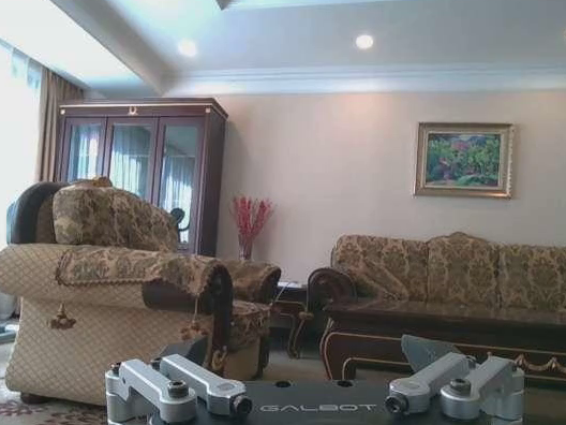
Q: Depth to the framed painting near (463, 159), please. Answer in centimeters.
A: 358 cm
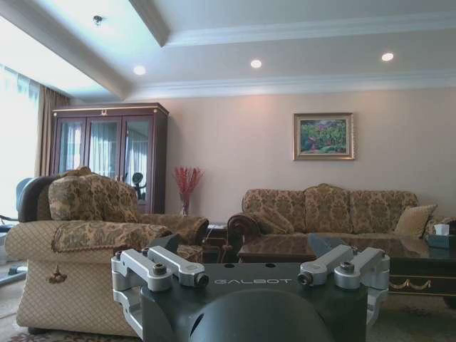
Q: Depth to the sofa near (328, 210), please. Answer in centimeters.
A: 331 cm
